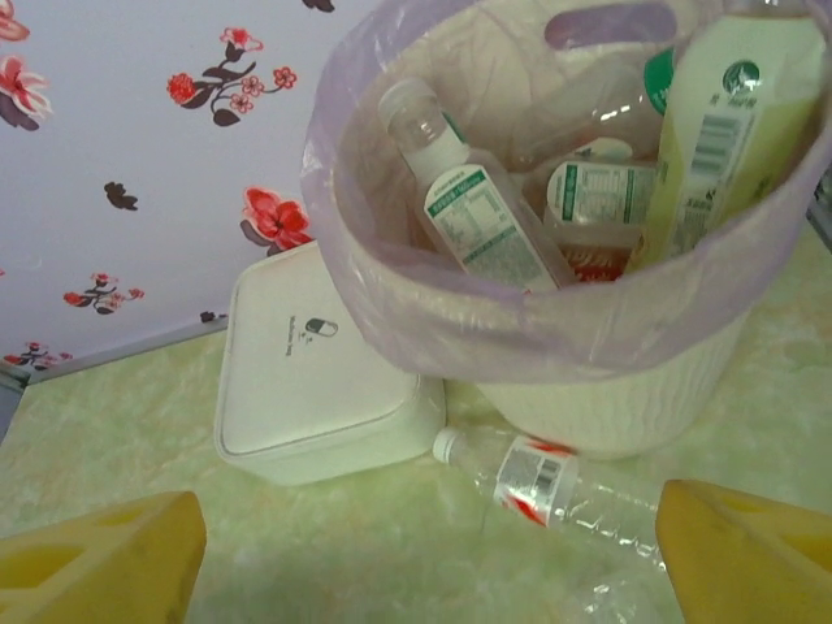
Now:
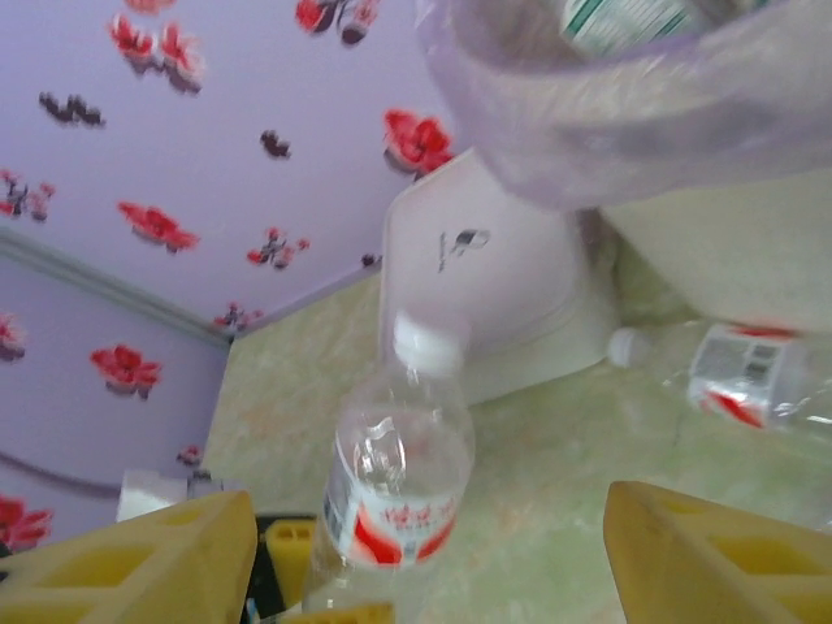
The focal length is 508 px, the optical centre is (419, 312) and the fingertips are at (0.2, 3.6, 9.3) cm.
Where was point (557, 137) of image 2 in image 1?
[414, 323]
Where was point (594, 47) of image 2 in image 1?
[448, 231]
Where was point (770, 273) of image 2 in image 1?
[558, 416]
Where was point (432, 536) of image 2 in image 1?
out of view
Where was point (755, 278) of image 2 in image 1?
[548, 416]
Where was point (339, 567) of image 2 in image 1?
out of view
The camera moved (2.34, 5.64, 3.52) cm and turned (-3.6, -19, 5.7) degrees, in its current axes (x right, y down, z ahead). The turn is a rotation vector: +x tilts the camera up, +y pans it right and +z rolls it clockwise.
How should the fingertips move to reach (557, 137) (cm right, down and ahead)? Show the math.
In image 1: (414, 323)
Lens distortion: small
Corrected for the turn = (414, 323) rotated by (3.6, 19, -5.7) degrees = (588, 282)
Disparity in y = 282 - 137 = 145 px
Pixels from centre = 282 - 312 = -30 px
Depth = (focal length · move down - pixels from centre · move ahead) / disparity = (508 · 5.64 - (-30) · 3.52) / 145 = (2865.12 - (-105.6)) / 145 = 2970.72 / 145 = 20.5 cm
Right of the camera = (x - centre x) · depth / focal length = (557 - 419) · 20.5 / 508 = 5.6 cm
Down from the camera = (y - centre y) · depth / focal length = (137 - 312) · 20.5 / 508 = -7.1 cm
From the fingertips = (right, down, depth) - fingertips = (5.6, -7.1, 20.5) - (0.2, 3.6, 9.3) = (5.4, -10.7, 11.2) cm
Is that point where the fingertips would close? no
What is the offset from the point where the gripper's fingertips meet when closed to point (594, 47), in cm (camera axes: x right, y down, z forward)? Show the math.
In image 1: (448, 231)
Lens distortion: small
Corrected for the turn = (448, 231) rotated by (3.6, 19, -5.7) degrees = (617, 178)
Disparity in y = 178 - 47 = 131 px
Pixels from centre = 178 - 312 = -134 px
Depth = (focal length · move down - pixels from centre · move ahead) / disparity = (508 · 5.64 - (-134) · 3.52) / 131 = (2865.12 - (-471.68)) / 131 = 3336.8 / 131 = 25.5 cm
Right of the camera ≈ 8.9 cm
Down from the camera ≈ -13.5 cm
From the fingertips = (right, down, depth) - fingertips = (8.9, -13.5, 25.5) - (0.2, 3.6, 9.3) = (8.7, -17.1, 16.2) cm
Is that point where the fingertips would close? no
